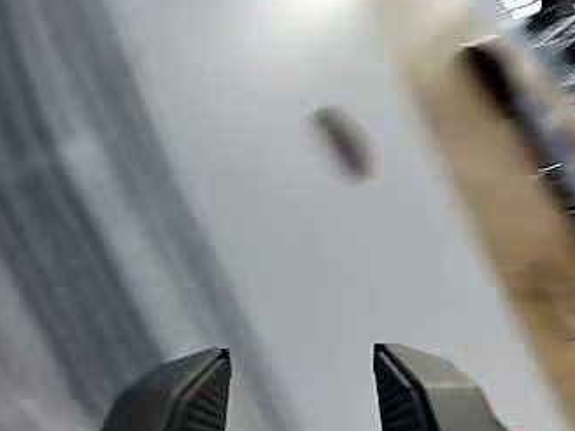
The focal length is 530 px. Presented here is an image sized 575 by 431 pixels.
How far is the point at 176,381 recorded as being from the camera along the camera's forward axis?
0.081 meters

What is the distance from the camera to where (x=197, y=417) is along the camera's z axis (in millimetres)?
79

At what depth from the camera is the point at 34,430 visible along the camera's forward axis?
117mm

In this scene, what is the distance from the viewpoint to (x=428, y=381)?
7.5cm

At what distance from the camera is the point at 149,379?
8.3cm
